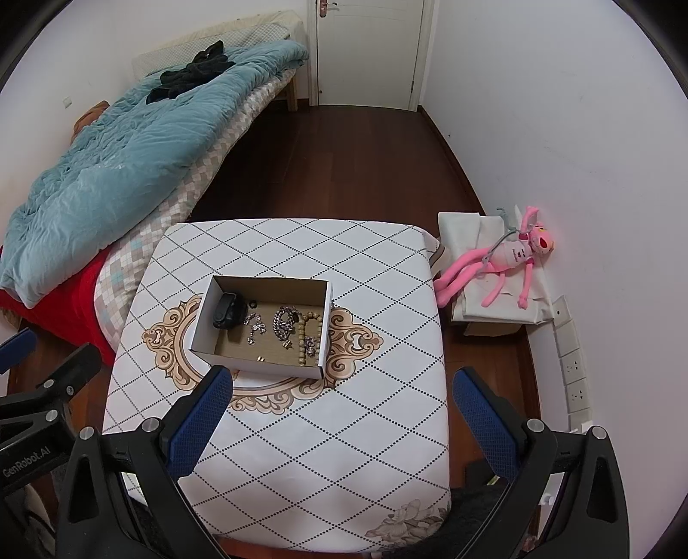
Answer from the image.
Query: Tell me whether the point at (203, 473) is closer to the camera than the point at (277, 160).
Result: Yes
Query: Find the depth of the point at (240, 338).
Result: 0.380 m
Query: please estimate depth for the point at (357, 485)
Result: 0.280 m
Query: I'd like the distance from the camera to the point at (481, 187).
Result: 1.074 m
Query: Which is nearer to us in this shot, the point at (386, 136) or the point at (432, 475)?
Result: The point at (432, 475)
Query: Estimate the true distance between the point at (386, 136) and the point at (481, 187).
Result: 0.821 m
